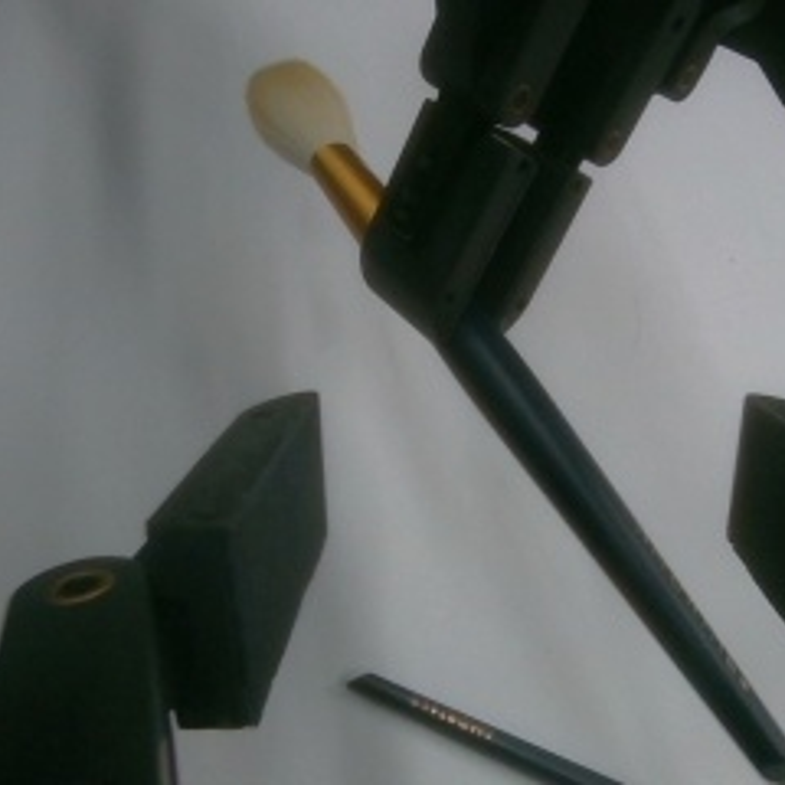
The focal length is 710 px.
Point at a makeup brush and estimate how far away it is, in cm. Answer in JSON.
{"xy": [299, 106], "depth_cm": 15.2}
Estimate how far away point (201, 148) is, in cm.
23.9
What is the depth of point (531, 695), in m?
0.193
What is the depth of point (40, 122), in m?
0.213
